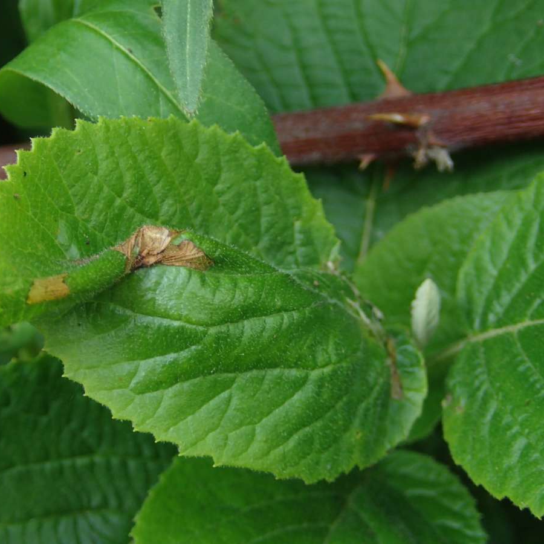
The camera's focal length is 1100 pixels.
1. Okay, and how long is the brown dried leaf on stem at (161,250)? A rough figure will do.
13 mm.
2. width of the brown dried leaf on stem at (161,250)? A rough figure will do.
5 mm.
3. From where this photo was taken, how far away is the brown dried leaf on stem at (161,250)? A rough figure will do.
149 mm.
